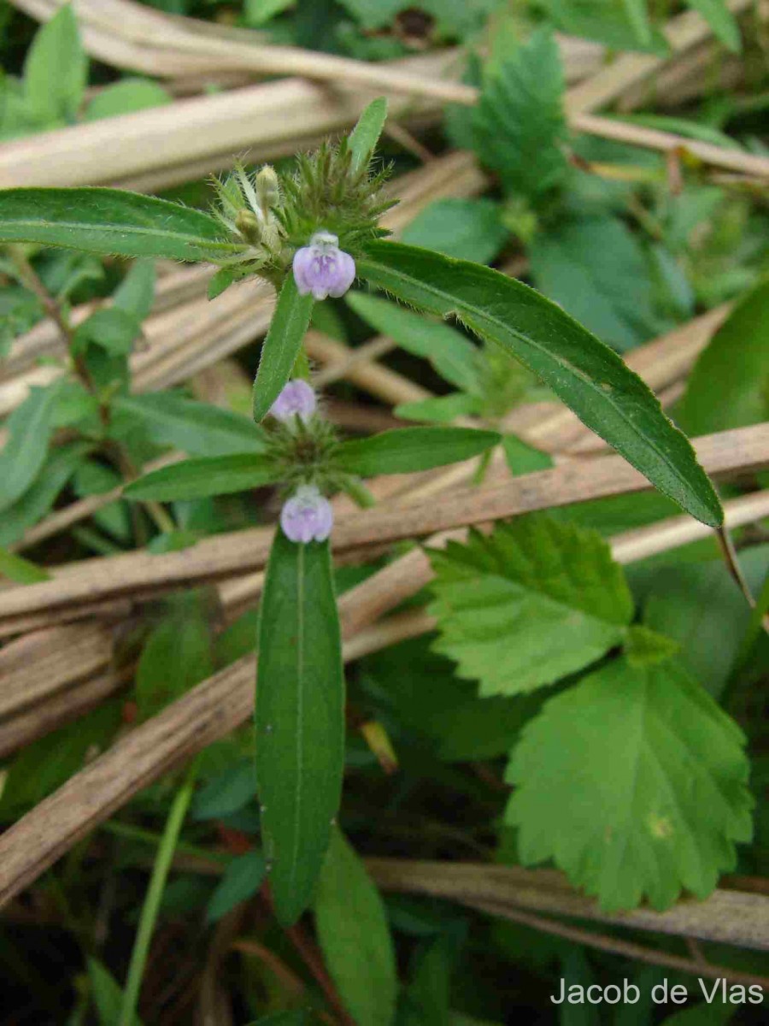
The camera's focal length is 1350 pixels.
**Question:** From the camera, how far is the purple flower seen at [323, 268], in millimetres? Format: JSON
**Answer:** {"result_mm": 172}

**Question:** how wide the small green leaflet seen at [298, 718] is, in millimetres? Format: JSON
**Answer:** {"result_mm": 13}

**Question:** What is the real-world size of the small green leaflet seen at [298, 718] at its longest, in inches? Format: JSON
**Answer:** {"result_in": 2.2}

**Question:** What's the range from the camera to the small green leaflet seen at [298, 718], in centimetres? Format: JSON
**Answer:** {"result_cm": 19.8}

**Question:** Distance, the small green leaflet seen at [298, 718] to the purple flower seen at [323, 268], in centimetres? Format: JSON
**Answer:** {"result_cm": 6.7}

